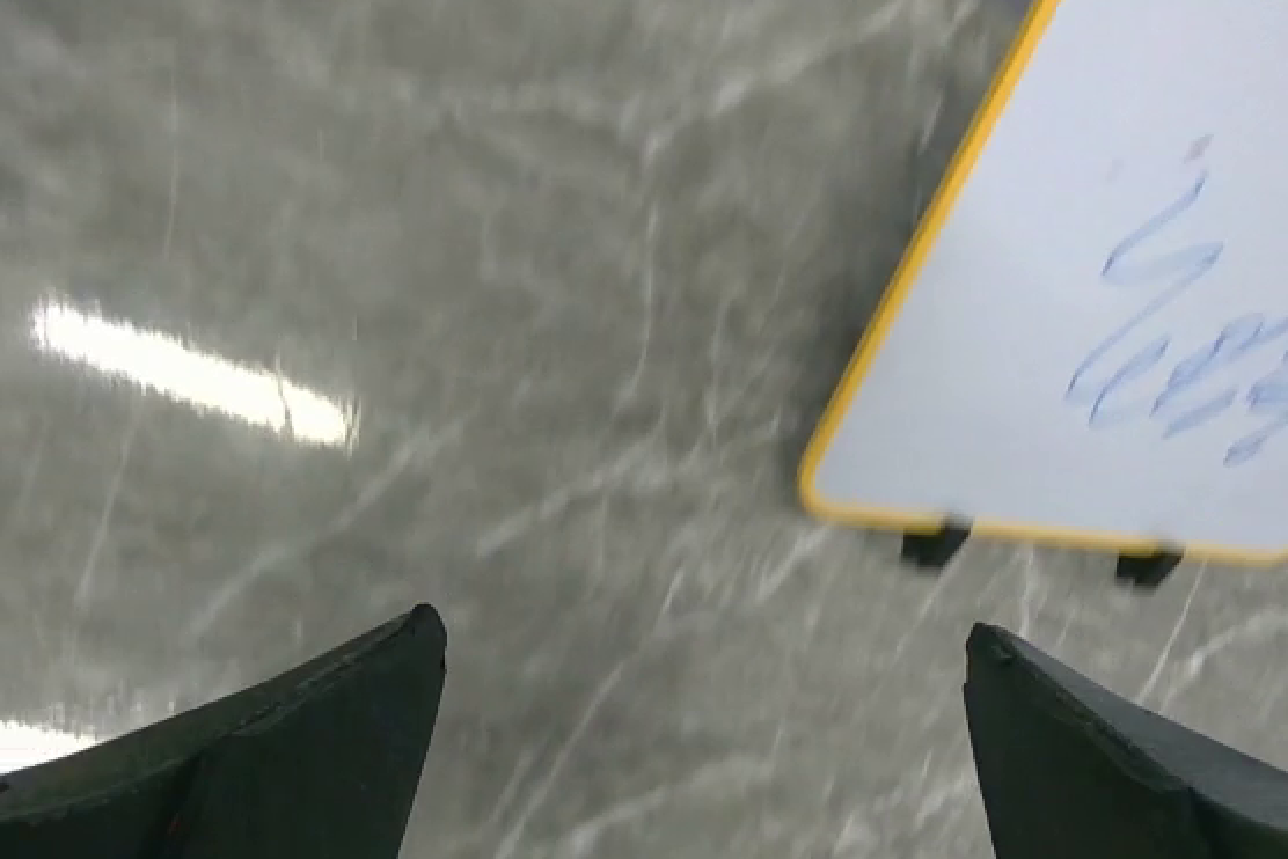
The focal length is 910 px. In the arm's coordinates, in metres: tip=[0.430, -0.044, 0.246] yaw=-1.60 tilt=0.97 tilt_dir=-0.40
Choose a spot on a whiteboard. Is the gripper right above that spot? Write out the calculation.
Whiteboard: pixel (1182, 304)
Spot straight below the gripper: (451, 572)
Gap right in the image ≈ 0.269 m
Gap up in the image ≈ 0.112 m
Image right, in the arm's axes = (cos(yaw), sin(yaw)) = (cos(-1.60), sin(-1.60)) = (-0.029, -1.000)
Image up, in the arm's axes = (-sin(yaw), cos(yaw)) = (1.000, -0.029)
Move = gap right · image right + gap up · image up = 0.269 · (-0.029, -1.000) + 0.112 · (1.000, -0.029) = (0.104, -0.272) m
Target = tip + move = (0.430, -0.044) + (0.104, -0.272) = (0.534, -0.316) m
Length of the move = √(0.104² + (-0.272)²) = 0.291 m
Lined up (within 0.02 m)? 0.291 ≥ 0.02, so no
